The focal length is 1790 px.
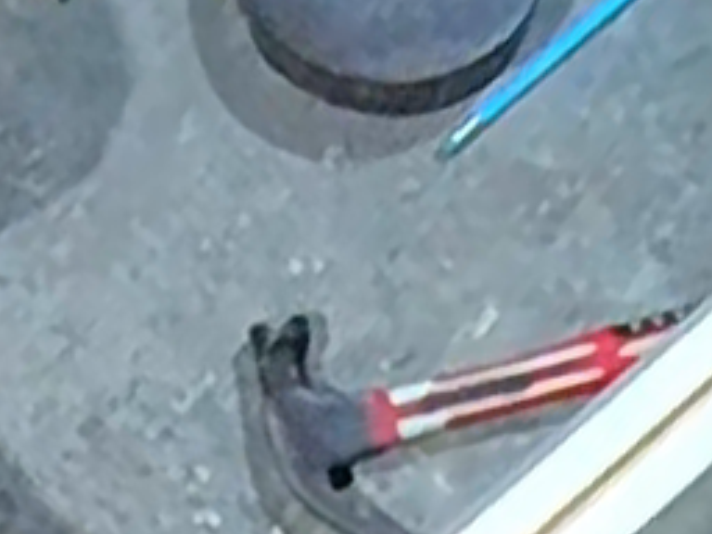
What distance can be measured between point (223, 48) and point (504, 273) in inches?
6.21

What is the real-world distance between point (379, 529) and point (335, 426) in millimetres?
45

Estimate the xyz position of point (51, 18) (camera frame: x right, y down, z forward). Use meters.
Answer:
(-0.135, -0.110, 0.786)

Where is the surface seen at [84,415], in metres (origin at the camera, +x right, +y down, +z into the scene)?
(-0.110, 0.060, 0.736)

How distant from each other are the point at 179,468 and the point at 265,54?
0.18 meters

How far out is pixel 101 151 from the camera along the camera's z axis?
772mm

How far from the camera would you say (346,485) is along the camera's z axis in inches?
28.64

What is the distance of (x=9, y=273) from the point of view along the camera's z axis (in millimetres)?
754

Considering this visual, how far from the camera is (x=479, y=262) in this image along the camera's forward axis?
76.4cm

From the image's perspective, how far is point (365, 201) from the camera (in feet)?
2.52

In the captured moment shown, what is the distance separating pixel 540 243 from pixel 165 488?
189mm

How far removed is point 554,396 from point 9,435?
221 mm

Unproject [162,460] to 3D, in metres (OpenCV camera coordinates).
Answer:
(-0.078, 0.078, 0.732)

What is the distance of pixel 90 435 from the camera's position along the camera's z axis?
734mm

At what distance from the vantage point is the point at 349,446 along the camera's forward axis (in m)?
0.73

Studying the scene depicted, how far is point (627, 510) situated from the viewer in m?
0.34

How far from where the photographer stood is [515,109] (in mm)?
782

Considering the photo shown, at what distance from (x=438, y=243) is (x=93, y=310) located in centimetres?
14.8
